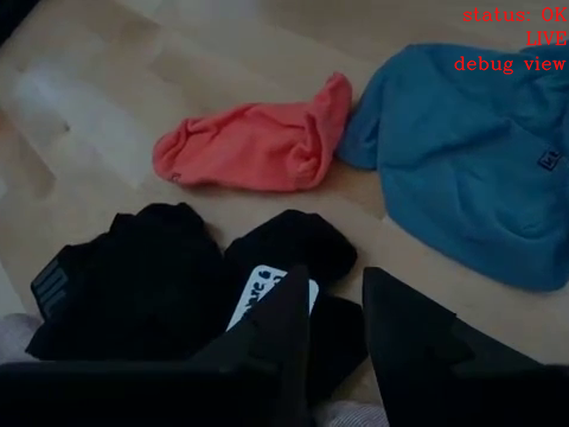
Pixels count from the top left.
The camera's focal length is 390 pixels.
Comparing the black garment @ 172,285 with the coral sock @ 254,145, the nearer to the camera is the black garment.
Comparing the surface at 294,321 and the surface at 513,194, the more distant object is the surface at 513,194.
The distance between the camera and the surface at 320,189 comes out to 24.0 centimetres.
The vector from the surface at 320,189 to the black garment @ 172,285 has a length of 10.4 centimetres.
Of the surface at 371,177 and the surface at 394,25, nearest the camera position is the surface at 371,177.
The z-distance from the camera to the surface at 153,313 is 20.5 centimetres.
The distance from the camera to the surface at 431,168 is 20.4 centimetres.
